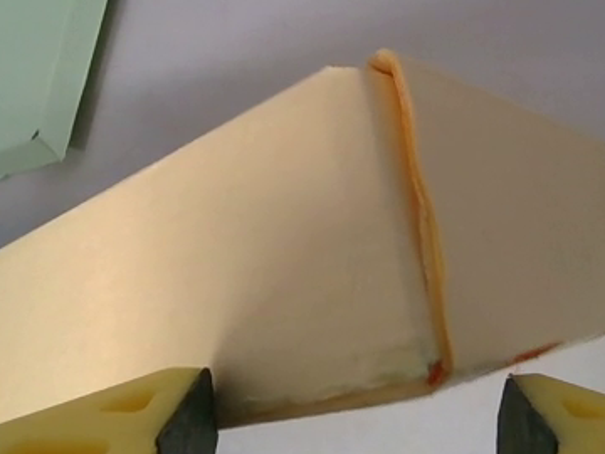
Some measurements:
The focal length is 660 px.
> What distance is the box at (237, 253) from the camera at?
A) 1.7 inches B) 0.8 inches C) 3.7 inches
C
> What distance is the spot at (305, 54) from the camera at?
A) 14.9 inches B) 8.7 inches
B
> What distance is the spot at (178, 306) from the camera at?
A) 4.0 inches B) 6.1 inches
A
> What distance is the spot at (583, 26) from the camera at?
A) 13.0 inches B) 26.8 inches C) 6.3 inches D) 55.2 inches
C
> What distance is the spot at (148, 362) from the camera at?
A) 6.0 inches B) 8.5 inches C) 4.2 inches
C
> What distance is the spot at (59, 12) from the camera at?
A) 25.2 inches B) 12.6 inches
B
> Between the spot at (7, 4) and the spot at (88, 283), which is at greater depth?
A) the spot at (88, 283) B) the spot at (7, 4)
B
